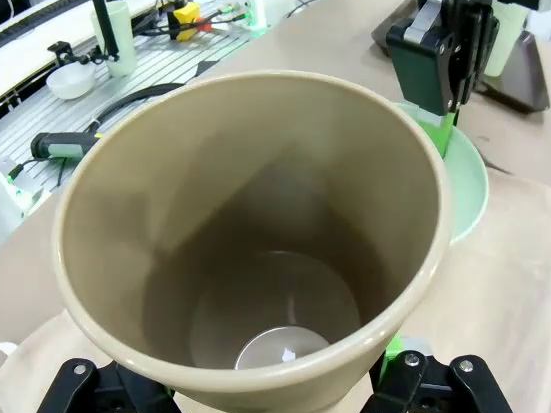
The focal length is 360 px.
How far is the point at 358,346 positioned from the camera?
0.176 ft

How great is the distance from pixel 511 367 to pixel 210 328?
0.21 meters

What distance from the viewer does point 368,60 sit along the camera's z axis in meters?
0.48

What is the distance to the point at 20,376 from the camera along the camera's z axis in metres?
0.20

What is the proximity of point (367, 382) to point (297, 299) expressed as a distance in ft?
0.32

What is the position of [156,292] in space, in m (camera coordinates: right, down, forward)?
(-0.040, 0.029, 0.116)

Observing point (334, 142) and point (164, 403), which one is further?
point (334, 142)

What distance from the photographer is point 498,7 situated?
37.9 cm

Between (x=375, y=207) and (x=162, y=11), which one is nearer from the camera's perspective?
(x=375, y=207)

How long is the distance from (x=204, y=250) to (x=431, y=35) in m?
0.14

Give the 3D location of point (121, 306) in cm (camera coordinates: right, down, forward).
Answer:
(-4.2, 2.7, 9.0)

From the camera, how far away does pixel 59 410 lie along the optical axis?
67mm

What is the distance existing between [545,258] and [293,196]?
0.844ft

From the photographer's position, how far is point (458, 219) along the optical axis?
19.6 cm

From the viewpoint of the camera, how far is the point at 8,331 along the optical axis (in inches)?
8.81

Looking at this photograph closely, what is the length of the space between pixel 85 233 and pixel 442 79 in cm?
16.0

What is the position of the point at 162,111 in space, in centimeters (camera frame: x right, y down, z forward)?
(-3.4, -2.9, 10.3)

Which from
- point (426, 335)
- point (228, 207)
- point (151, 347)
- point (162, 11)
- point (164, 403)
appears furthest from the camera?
point (162, 11)

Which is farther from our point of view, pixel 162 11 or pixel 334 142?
pixel 162 11

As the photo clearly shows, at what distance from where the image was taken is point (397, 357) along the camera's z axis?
9.7 centimetres

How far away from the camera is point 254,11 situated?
0.79 metres

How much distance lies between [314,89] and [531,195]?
0.968 feet

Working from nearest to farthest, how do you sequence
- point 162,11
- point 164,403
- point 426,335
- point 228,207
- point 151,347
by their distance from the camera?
1. point 164,403
2. point 151,347
3. point 228,207
4. point 426,335
5. point 162,11
